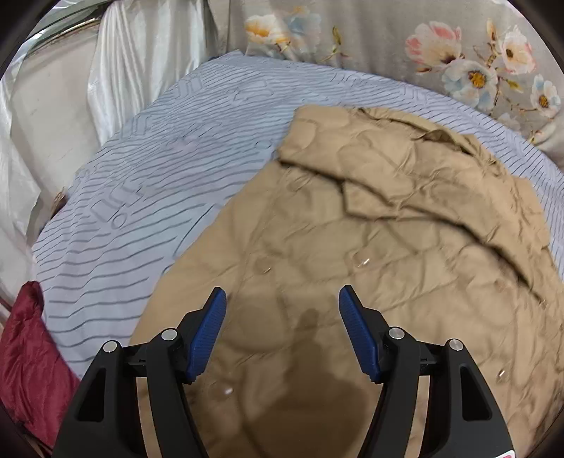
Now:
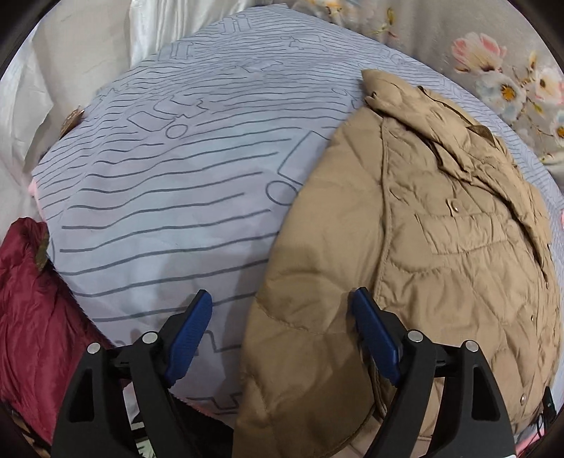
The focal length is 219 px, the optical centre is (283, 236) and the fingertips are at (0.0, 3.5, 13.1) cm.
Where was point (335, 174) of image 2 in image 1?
[196, 257]
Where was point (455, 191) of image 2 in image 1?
[366, 237]
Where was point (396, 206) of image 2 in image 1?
[248, 284]
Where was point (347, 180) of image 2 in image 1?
[205, 261]
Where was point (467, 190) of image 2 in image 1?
[391, 228]
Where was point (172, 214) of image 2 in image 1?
[105, 295]
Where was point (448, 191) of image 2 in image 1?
[352, 241]
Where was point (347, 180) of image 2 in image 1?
[204, 261]
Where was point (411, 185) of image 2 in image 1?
[286, 249]
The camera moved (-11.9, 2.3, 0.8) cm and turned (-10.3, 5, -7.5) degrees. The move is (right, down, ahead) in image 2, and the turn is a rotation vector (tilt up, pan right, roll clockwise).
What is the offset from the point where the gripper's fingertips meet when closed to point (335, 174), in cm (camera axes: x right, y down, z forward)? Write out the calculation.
Same point in image 1: (196, 257)
Lens distortion: small
Without the rotation = (196, 257) rotated by (10.3, -5, 7.5) degrees = (173, 204)
Parallax in x = 173 − 335 = -162 px
Pixels from centre = 173 − 283 = -110 px
Depth = (focal length × move right − pixels from centre × move ahead) ÷ parallax = (219 × (-11.9) − (-110) × 0.8) ÷ (-162) = (-2606.1 − (-88)) ÷ (-162) = -2518.1 ÷ (-162) = 15.5 cm
Right of the camera ≈ 3.9 cm
Down from the camera ≈ -4.7 cm
From the fingertips = (right, down, depth) − fingertips = (3.9, -4.7, 15.5) − (0.0, 3.5, 13.1) = (3.9, -8.2, 2.4) cm
Would closing now pinch that exact spot? no
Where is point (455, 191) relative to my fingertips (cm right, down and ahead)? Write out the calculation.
Same point in image 1: (366, 237)
Lens distortion: too large to triangulate
Depth by eye ≈ 16.6 cm
Right of the camera ≈ 17.3 cm
Down from the camera ≈ -4.5 cm
From the fingertips = (right, down, depth) − fingertips = (17.3, -4.5, 16.6) − (0.0, 3.5, 13.1) = (17.3, -8.0, 3.5) cm
Would closing now pinch that exact spot? no
